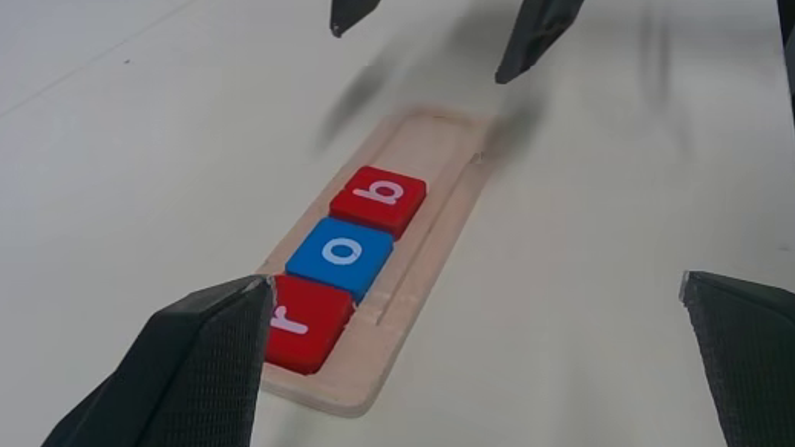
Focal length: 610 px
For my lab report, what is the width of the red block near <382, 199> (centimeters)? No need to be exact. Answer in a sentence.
A gripper closing on the red block near <382, 199> needs an opening of about 3 cm.
